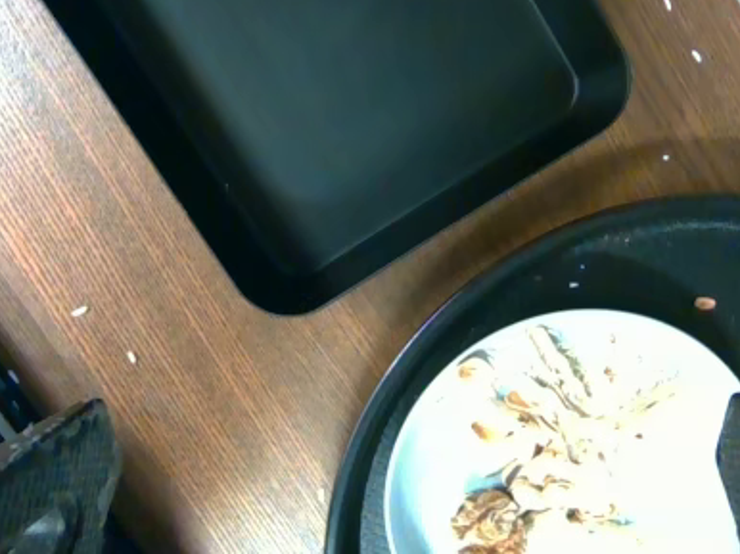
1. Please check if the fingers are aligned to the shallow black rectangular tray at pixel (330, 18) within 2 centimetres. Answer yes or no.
No
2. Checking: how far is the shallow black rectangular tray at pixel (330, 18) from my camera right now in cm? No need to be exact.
29
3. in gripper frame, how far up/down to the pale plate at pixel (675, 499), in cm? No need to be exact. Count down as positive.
20
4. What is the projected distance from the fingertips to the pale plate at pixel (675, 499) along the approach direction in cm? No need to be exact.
15
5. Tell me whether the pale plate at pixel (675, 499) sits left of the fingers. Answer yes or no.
No
